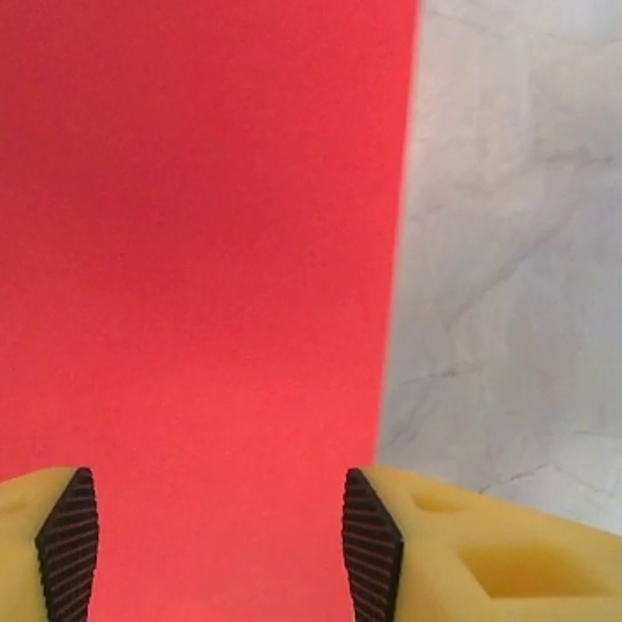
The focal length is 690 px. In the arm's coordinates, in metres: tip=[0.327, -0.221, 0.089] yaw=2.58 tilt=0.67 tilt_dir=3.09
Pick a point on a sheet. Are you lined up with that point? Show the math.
Sheet: pixel (153, 224)
Where the gripper would land if it went straight down: (33, 365)
Gap right in the picture ~ 0.030 m
Gap up in the picture ~ 0.029 m
Picture right, in the arm's axes = (cos(yaw), sin(yaw)) = (cos(2.58), sin(2.58)) = (-0.846, 0.533)
Picture up, in the arm's axes = (-sin(yaw), cos(yaw)) = (-0.533, -0.846)
Move = gap right * picture right + gap up * picture up = 0.030 * (-0.846, 0.533) + 0.029 * (-0.533, -0.846) = (-0.041, -0.009) m
New position = tip + move = (0.327, -0.221) + (-0.041, -0.009) = (0.286, -0.230) m
Length of the move = sqrt((-0.041)**2 + (-0.009)**2) = 0.042 m
Lined up (within 0.02 m)? 0.042 >= 0.02, so no
